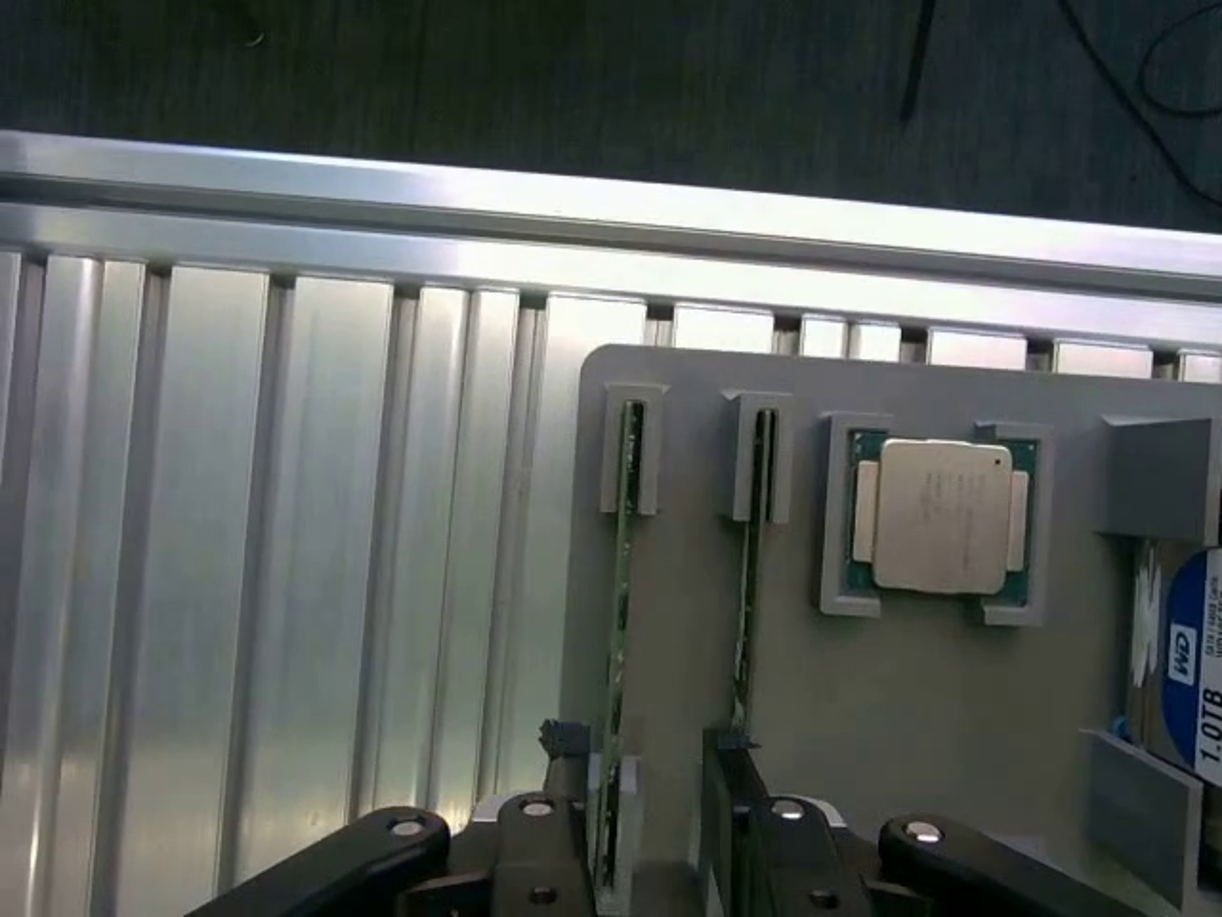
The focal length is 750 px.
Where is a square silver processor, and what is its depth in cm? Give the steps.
Pixel: (944, 491)
Opposite edges: (939, 593), (944, 442)
Span in pixels = √((944 - 939)² + (593 - 442)²) = 151 px
Actual span ≈ 4.3 cm
Distance from the camera = focal length · actual span / span in pixels = 750 · 4.3 / 151 = 21.4 cm
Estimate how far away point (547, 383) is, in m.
0.23
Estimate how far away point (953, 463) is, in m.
0.21
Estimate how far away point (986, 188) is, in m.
1.09
